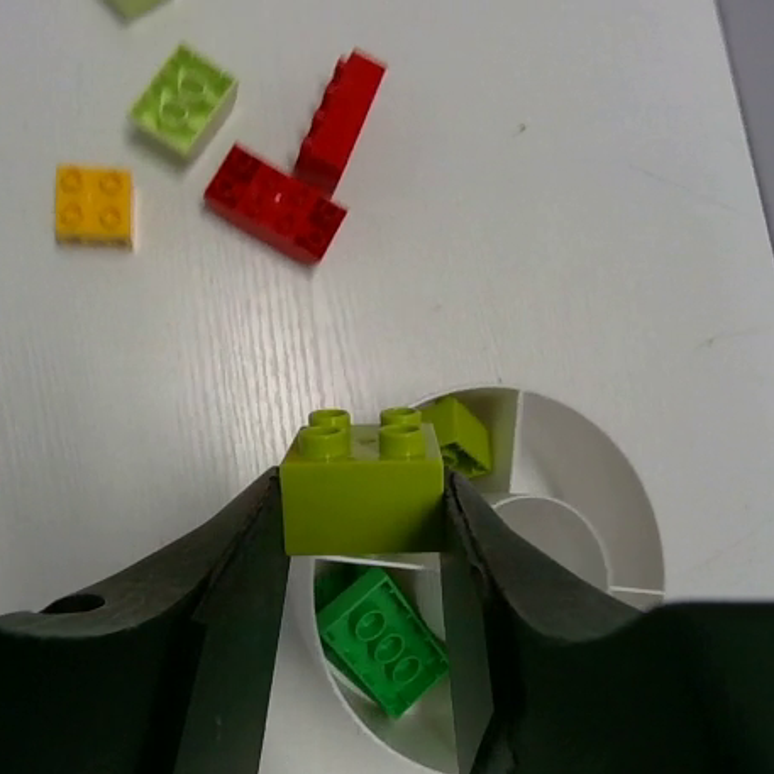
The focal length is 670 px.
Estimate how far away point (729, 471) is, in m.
0.40
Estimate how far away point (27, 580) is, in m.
0.29
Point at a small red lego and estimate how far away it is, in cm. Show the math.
Position in the image: (268, 204)
Edge pixels: (216, 173), (331, 239)
Span in pixels = √((331 − 216)² + (239 − 173)²) = 133 px
Actual span ≈ 6.2 cm
Depth = focal length × actual span / span in pixels = 670 × 6.2 / 133 = 31.2 cm
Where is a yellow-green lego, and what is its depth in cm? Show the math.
Position in the image: (363, 486)
Edge pixels: (282, 484), (442, 480)
Span in pixels = √((442 − 282)² + (484 − 480)²) = 160 px
Actual span ≈ 3.1 cm
Depth = focal length × actual span / span in pixels = 670 × 3.1 / 160 = 13.0 cm
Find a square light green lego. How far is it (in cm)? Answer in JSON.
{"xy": [185, 105], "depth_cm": 31.5}
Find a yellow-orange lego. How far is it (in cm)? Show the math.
Position in the image: (92, 195)
Edge pixels: (56, 205), (131, 205)
Span in pixels = 131 − 56 = 75 px
Actual span ≈ 3.2 cm
Depth = focal length × actual span / span in pixels = 670 × 3.2 / 75 = 28.6 cm
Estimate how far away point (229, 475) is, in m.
0.32
